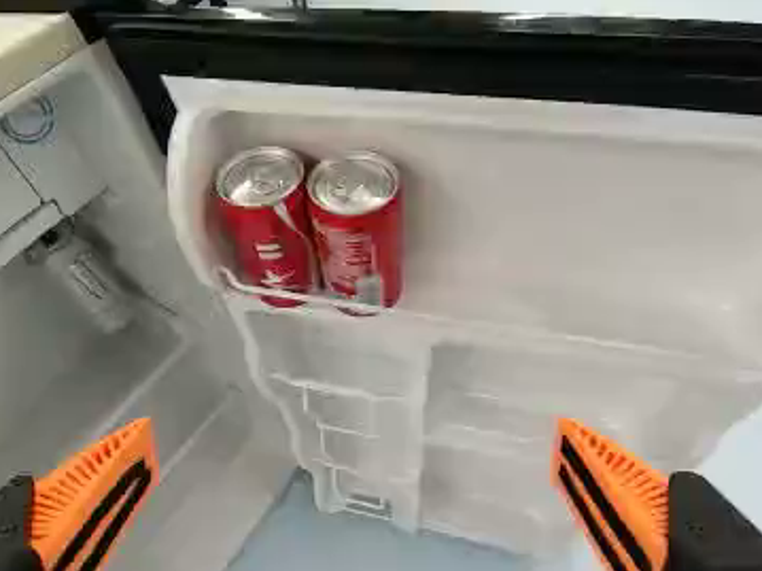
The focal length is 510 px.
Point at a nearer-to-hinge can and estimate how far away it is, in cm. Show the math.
Pixel: (268, 223)
Opposite edges: (255, 147), (270, 288)
Span in pixels = √((270 − 255)² + (288 − 147)²) = 142 px
Actual span ≈ 9.1 cm
Depth = focal length × actual span ÷ span in pixels = 510 × 9.1 ÷ 142 = 32.7 cm
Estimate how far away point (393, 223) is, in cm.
30.0
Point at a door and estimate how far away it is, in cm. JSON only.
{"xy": [582, 238], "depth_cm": 31.4}
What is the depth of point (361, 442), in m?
0.552
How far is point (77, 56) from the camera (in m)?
0.302
